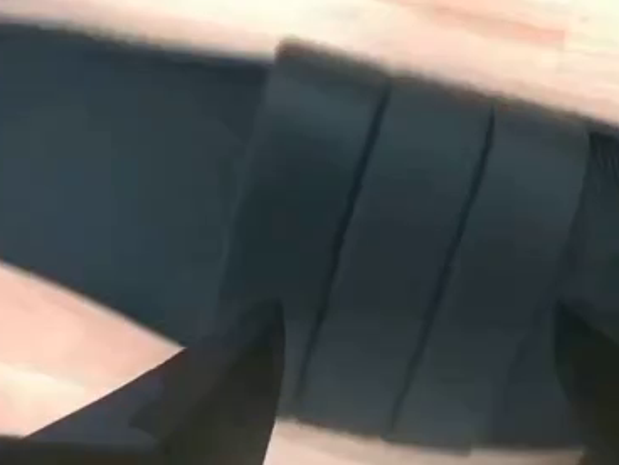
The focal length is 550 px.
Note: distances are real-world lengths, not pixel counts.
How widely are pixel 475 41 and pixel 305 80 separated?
0.059 m

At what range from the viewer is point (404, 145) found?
0.453ft

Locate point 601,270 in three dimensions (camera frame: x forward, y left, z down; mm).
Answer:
(144, -82, 11)

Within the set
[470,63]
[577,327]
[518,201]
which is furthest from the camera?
[470,63]

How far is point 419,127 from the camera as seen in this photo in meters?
0.137

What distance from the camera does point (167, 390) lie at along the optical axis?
7.0 cm

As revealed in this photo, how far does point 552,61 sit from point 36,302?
0.665 ft

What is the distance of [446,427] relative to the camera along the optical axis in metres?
0.156

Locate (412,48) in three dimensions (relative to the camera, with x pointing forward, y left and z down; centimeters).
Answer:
(16.6, -3.3, -5.8)

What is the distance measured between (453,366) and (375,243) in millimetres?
42

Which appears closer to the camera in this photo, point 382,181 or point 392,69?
point 382,181

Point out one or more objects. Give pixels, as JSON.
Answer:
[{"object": "black slide", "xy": [349, 236]}]

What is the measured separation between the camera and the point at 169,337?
7.52 inches

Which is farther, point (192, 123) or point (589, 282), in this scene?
point (192, 123)

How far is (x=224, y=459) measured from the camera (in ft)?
0.245

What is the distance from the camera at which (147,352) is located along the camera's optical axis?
0.695 feet

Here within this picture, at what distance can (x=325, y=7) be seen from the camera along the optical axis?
171 mm

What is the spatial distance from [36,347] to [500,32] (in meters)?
0.204
